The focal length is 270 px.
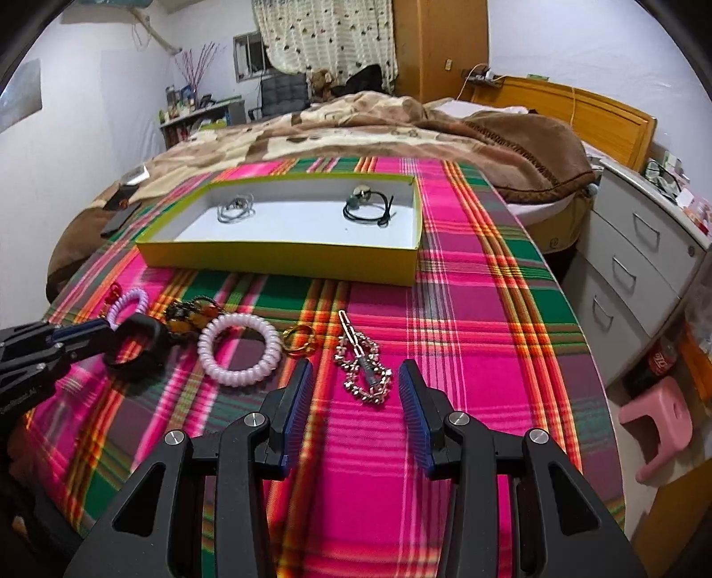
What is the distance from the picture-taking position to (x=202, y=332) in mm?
161

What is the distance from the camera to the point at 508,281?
0.196 m

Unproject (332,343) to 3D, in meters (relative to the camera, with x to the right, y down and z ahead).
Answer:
(-0.013, 0.027, 0.164)

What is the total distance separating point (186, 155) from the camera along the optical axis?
2.808ft

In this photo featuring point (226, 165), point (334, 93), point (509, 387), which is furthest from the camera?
point (334, 93)

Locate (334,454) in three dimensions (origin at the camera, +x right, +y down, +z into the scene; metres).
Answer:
(-0.009, 0.074, 0.115)

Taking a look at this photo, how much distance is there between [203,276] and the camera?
21.7 cm

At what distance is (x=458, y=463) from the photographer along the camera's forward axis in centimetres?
6.4

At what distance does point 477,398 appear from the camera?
0.131m

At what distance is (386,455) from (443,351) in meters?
0.071

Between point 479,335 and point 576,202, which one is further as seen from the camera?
point 576,202

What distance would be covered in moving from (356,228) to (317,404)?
17.2cm

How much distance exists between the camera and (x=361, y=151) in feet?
2.202

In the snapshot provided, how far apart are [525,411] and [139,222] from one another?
21.05 inches

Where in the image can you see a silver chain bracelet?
(363, 363)

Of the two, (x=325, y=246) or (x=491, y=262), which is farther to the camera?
(x=491, y=262)

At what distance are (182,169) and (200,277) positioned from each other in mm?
737

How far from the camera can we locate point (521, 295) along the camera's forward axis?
0.184m
